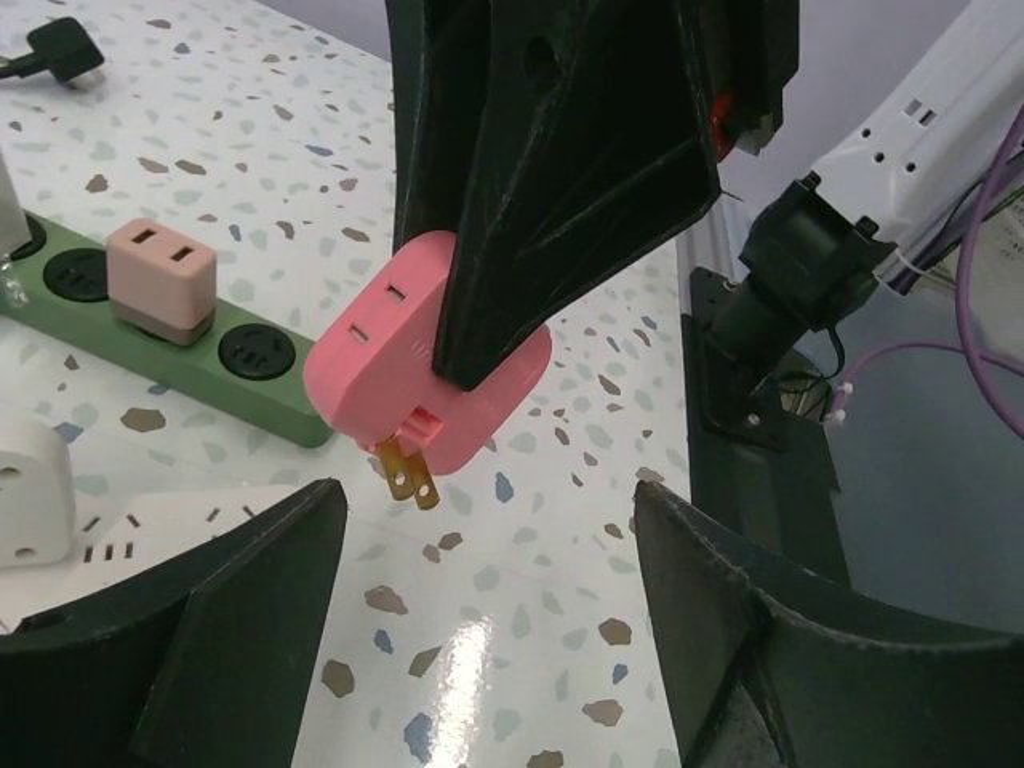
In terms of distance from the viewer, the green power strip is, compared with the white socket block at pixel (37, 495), farther.
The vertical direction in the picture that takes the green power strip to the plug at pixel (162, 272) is up.
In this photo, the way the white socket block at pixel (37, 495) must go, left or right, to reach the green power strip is right.
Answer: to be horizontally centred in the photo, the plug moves right.
